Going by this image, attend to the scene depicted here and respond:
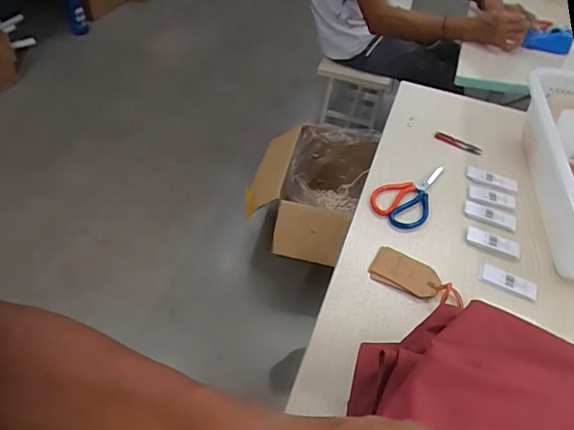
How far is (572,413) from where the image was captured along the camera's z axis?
1.134ft

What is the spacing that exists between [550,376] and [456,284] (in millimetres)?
270

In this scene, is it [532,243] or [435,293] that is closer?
[435,293]

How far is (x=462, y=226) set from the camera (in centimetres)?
71.3

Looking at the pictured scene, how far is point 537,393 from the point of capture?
359 millimetres

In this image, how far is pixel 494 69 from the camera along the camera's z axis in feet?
3.739

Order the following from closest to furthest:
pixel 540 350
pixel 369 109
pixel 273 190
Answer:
pixel 540 350 < pixel 273 190 < pixel 369 109

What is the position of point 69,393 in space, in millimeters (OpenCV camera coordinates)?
(-130, 107, 248)

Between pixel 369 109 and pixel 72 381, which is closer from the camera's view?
pixel 72 381

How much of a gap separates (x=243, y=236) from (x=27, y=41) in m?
1.431

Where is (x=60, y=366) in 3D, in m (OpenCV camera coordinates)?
(-0.135, 0.091, 0.248)

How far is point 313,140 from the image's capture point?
5.006 feet

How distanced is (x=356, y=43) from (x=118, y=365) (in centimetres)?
132.6

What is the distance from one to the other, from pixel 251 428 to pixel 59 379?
120 millimetres

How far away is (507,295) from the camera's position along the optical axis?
2.082ft

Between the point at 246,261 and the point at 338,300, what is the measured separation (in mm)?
975

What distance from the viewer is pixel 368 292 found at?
2.067 feet

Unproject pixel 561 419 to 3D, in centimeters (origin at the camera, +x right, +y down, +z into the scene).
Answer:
(22.7, 16.9, 34.3)

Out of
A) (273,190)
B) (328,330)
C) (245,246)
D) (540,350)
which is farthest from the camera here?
(245,246)

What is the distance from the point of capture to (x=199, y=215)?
154.8 cm

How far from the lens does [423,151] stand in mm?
846

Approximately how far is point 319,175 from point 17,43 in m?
1.546

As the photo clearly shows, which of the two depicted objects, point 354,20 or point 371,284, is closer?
point 371,284
